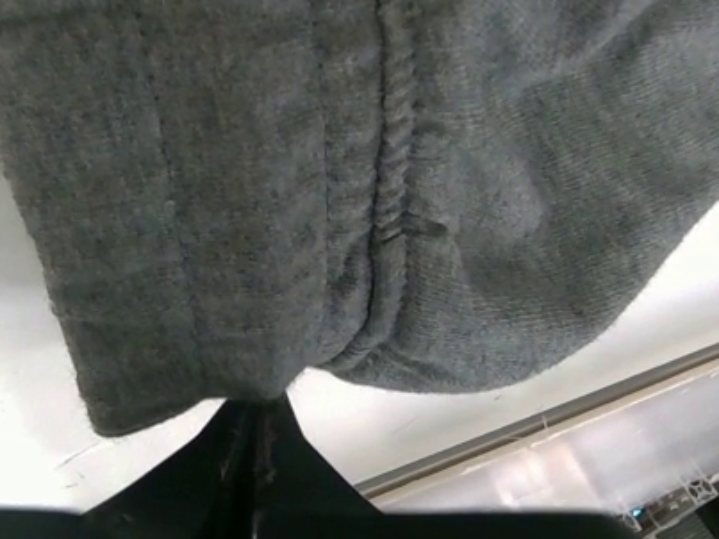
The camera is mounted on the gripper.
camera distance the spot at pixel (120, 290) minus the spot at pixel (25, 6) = 2.0 centimeters
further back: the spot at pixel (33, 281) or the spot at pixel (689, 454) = the spot at pixel (689, 454)
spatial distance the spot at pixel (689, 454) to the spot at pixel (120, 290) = 66.9 centimeters
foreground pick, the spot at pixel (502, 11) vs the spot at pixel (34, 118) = the spot at pixel (34, 118)
